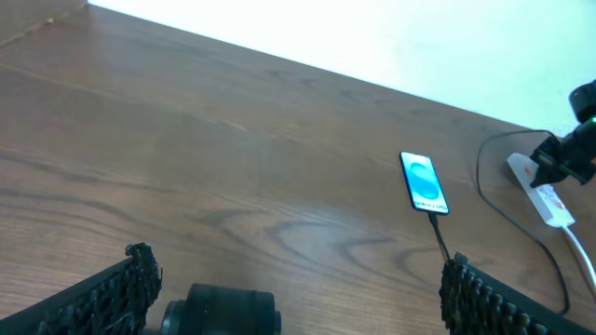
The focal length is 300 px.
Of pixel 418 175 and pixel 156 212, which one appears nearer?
pixel 156 212

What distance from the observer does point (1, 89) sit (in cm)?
51.7

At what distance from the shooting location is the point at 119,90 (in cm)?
59.1

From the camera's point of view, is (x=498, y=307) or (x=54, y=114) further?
(x=54, y=114)

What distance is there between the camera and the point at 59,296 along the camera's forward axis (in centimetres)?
6.9

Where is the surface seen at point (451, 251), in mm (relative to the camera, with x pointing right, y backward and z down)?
(263, -525, 146)

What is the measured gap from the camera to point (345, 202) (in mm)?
542

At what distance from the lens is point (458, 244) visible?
540 mm

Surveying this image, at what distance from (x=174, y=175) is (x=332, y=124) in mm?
363

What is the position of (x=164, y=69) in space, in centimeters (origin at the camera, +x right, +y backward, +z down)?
(-30.6, -67.7, -22.2)

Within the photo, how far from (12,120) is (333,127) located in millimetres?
575

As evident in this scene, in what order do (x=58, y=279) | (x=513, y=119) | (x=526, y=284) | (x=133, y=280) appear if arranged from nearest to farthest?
1. (x=133, y=280)
2. (x=58, y=279)
3. (x=526, y=284)
4. (x=513, y=119)

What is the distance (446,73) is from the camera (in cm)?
85.2

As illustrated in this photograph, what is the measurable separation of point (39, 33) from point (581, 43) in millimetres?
1291

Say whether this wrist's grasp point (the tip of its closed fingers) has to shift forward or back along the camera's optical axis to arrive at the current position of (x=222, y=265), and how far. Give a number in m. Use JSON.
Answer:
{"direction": "forward", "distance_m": 0.313}

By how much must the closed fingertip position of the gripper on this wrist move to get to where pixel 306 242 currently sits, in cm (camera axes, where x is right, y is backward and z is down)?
(1.1, -37.1, 8.1)

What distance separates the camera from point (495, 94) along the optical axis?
0.884 metres

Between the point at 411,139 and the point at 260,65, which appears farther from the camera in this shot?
the point at 260,65

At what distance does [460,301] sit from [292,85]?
2.372 feet

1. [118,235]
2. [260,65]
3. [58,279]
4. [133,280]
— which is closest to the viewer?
[133,280]

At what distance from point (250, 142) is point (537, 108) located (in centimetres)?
88.4

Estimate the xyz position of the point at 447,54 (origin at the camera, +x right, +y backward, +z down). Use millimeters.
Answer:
(397, -813, -308)

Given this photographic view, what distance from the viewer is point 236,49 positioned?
0.816 metres

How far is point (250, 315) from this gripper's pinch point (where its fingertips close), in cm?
13.9

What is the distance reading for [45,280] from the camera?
34.4cm

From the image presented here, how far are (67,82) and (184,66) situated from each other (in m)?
0.231

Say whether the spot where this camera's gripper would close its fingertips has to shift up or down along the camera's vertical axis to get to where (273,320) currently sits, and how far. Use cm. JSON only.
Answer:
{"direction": "down", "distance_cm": 7.4}
